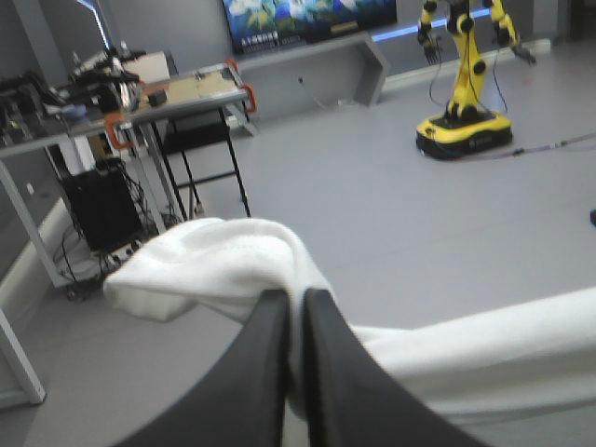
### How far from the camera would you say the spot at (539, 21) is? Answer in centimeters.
514.7 cm

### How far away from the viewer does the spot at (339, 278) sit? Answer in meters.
2.690 m

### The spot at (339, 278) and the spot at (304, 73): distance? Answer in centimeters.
299.0 cm

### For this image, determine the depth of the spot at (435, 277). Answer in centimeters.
254.2 cm

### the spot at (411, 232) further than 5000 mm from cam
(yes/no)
No

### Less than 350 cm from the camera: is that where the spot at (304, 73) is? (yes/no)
No

